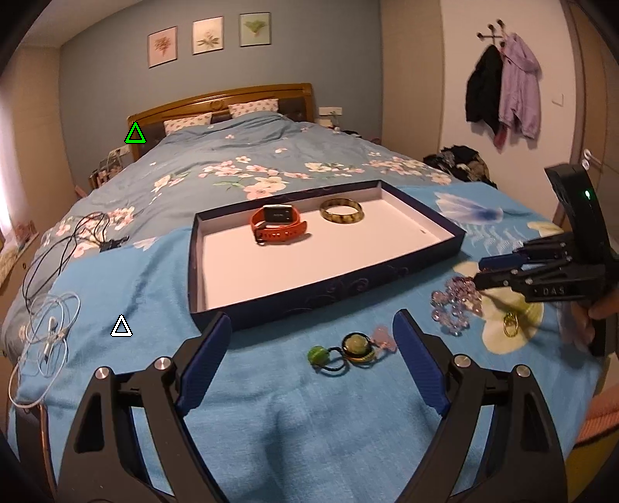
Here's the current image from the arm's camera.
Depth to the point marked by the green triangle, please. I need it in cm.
155.7 centimeters
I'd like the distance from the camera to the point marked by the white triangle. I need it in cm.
16.9 centimeters
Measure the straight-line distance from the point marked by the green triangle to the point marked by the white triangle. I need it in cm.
231.8 centimeters
